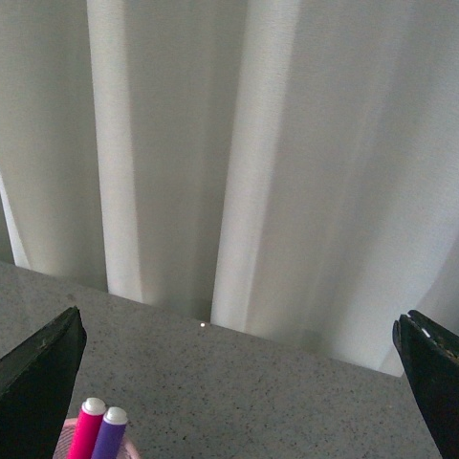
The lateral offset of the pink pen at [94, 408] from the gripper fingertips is 7.4 cm left.
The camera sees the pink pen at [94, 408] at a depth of 23.1 cm.
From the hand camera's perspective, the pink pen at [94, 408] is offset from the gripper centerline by 13.8 cm down.
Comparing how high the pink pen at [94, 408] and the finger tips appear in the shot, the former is lower.
